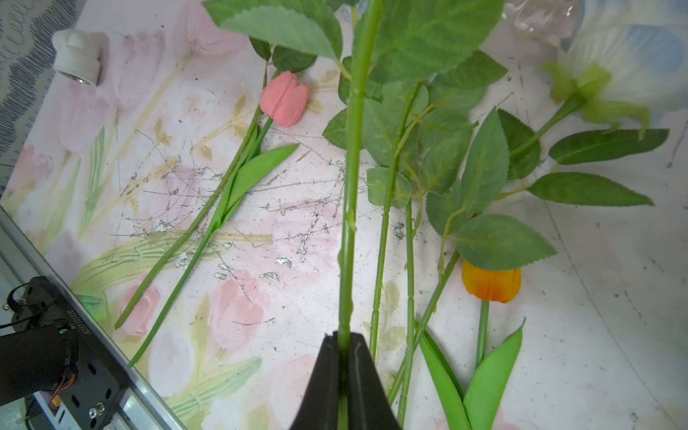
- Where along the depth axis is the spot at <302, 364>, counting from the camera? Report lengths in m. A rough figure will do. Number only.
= 0.22
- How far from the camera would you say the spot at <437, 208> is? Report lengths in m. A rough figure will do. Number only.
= 0.19
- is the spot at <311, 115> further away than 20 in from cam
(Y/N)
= N.
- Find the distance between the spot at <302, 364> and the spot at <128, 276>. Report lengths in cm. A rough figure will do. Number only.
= 23
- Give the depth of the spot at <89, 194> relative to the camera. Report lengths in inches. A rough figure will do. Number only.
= 12
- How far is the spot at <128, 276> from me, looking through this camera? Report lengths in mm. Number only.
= 282
